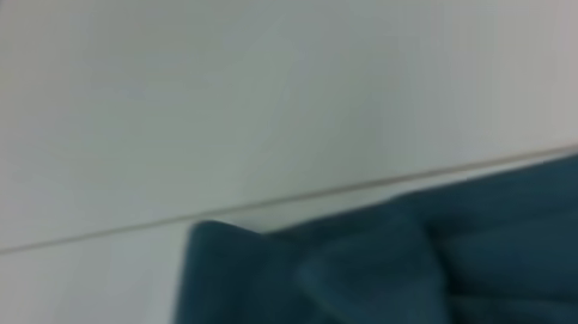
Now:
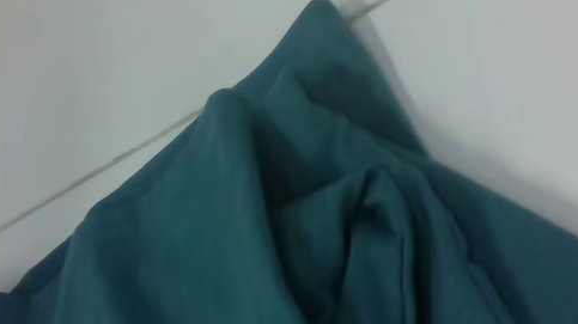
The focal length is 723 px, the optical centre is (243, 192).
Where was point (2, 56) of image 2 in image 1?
[305, 34]
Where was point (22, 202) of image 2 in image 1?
[306, 184]
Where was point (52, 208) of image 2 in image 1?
[341, 200]
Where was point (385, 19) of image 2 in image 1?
out of view
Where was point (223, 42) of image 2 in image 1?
out of view
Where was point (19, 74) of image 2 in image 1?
[323, 57]
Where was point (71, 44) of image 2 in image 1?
[392, 43]
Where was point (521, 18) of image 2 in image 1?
out of view
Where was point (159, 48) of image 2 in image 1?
[506, 75]
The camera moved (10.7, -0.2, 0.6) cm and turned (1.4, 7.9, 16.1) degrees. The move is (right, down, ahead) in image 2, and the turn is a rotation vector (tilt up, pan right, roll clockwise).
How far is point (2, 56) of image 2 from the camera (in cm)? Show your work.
Match in image 1: (305, 34)
Lens distortion: small
With the camera's turn undone = (305, 34) rotated by (-1.4, -7.9, -16.1) degrees = (163, 55)
Disparity in x = 163 − 2 = 161 px
Pixels from centre = 163 − 243 = -80 px
Depth = (focal length × move right − pixels from centre × move ahead) ÷ disparity = (723 × 10.7 − (-80) × 0.6) ÷ 161 = (7736.1 − (-48)) ÷ 161 = 7784.1 ÷ 161 = 48.3 cm
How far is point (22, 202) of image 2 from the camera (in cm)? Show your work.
Match in image 1: (306, 184)
Lens distortion: small
With the camera's turn undone = (306, 184) rotated by (-1.4, -7.9, -16.1) degrees = (205, 198)
Disparity in x = 205 − 22 = 183 px
Pixels from centre = 205 − 243 = -38 px
Depth = (focal length × move right − pixels from centre × move ahead) ÷ disparity = (723 × 10.7 − (-38) × 0.6) ÷ 183 = (7736.1 − (-22.8)) ÷ 183 = 7758.9 ÷ 183 = 42.4 cm
